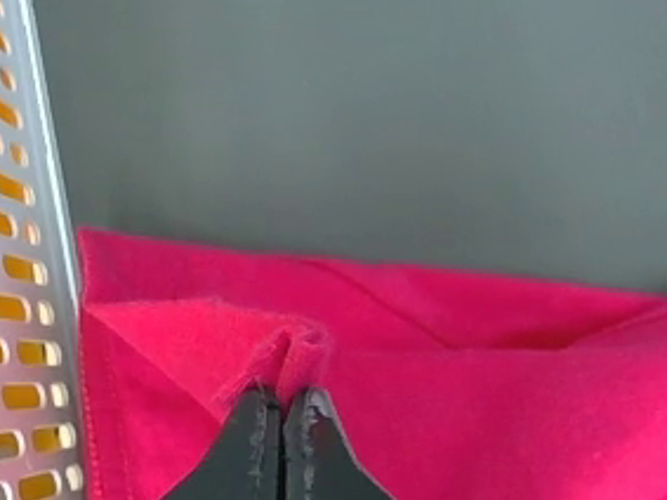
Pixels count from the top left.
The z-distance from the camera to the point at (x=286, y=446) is 0.12 meters.
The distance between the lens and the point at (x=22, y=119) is 0.28 meters.
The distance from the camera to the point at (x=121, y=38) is 0.30 meters.
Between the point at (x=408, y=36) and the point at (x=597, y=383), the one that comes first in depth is the point at (x=597, y=383).
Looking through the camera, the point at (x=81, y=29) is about 0.30 meters away.
